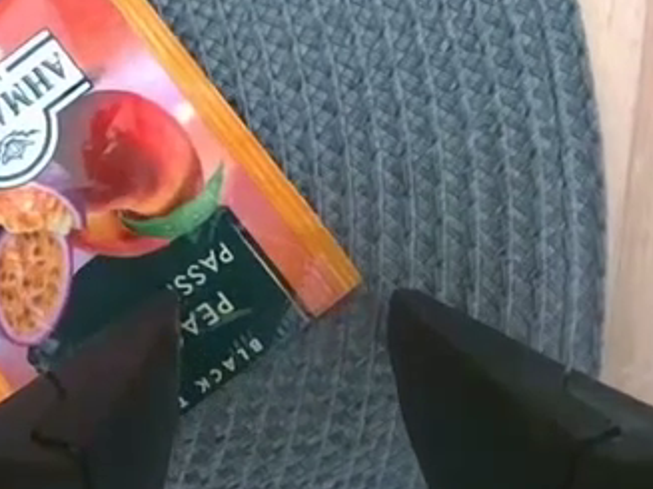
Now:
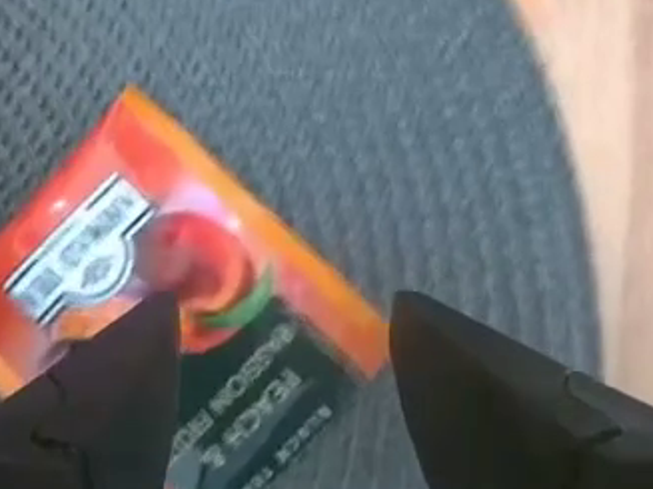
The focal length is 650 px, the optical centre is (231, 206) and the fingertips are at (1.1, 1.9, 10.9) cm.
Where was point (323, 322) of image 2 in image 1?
[272, 243]
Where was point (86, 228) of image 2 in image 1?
[2, 95]
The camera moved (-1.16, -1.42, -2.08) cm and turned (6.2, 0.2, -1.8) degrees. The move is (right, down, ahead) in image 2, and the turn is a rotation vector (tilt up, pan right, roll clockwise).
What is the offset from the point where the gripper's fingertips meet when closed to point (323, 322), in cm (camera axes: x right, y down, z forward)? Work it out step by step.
Match in image 1: (272, 243)
Lens distortion: small
Without the rotation = (272, 243) rotated by (-6.2, -0.2, 1.8) degrees = (268, 316)
Shift in x = 268 - 323 = -55 px
Pixels from centre = 268 - 231 = 37 px
Depth = (focal length * move right - pixels from centre * move ahead) / shift = (650 * (-1.16) - 37 * (-2.08)) / (-55) = (-754 - (-76.96)) / (-55) = -677.04 / (-55) = 12.3 cm
Right of the camera = (x - centre x) * depth / focal length = (323 - 231) * 12.3 / 650 = 1.7 cm
Down from the camera = (y - centre y) * depth / focal length = (322 - 206) * 12.3 / 650 = 2.2 cm
From the fingertips = (right, down, depth) - fingertips = (1.7, 2.2, 12.3) - (1.1, 1.9, 10.9) = (0.6, 0.3, 1.4) cm
Between the fingers? maybe
